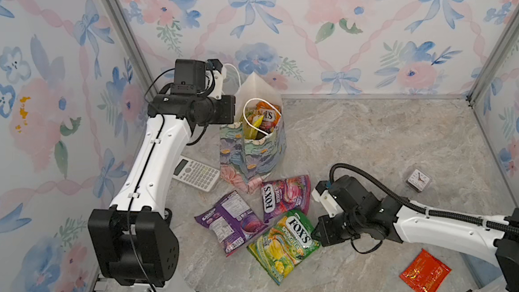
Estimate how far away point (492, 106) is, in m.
1.190
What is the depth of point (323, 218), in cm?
75.3
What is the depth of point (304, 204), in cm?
92.3
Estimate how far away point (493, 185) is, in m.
1.004
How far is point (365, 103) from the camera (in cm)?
122.3
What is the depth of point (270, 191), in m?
0.955
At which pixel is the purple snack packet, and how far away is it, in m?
(232, 220), 0.891 m
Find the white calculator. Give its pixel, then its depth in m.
(202, 176), 1.001 m
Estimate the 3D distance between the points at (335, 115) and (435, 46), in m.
0.402
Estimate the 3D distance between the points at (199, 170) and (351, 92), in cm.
62.7
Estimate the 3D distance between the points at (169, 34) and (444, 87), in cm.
98.9
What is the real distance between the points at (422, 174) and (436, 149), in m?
0.142
